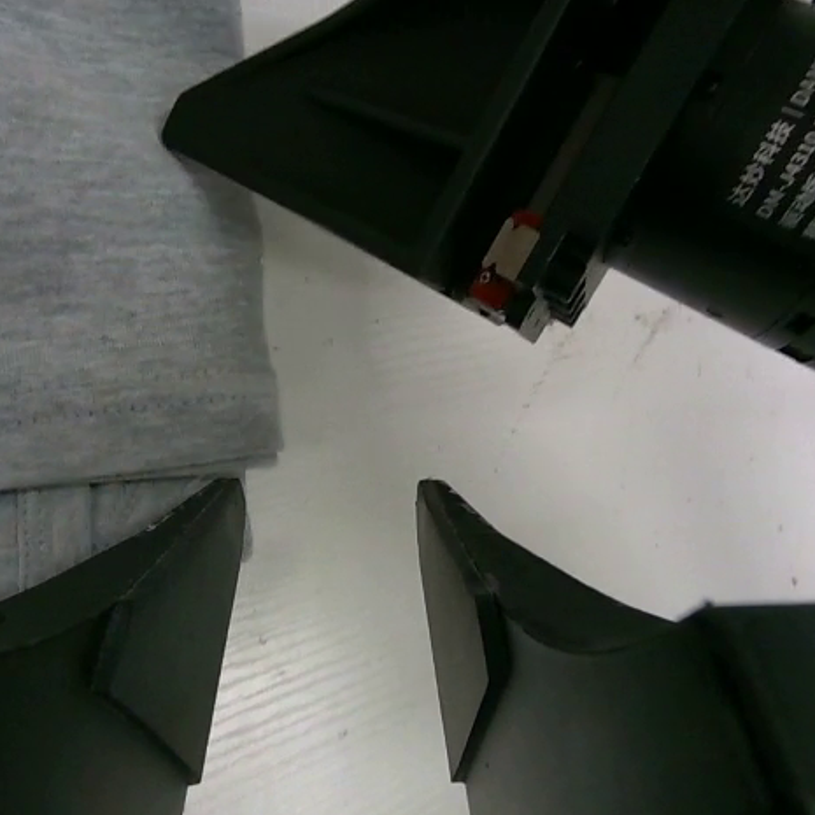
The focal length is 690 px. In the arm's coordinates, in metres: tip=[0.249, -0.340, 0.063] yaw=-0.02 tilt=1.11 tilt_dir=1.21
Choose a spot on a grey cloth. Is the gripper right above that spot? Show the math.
Grey cloth: pixel (32, 312)
Going straight down, the gripper lands at: (255, 497)
Offset right in the image: about -0.056 m
Offset up in the image: about 0.040 m
Image right, in the arm's axes = (cos(yaw), sin(yaw)) = (cos(-0.02), sin(-0.02)) = (1.000, -0.020)
Image up, in the arm's axes = (-sin(yaw), cos(yaw)) = (0.020, 1.000)
Move = offset right * image right + offset up * image up = -0.056 * (1.000, -0.020) + 0.040 * (0.020, 1.000) = (-0.055, 0.041) m
Target = tip + move = (0.249, -0.340) + (-0.055, 0.041) = (0.194, -0.299) m
Length of the move = sqrt((-0.055)^2 + 0.041^2) = 0.069 m
Lined up (within 0.02 m)? 0.069 >= 0.02, so no
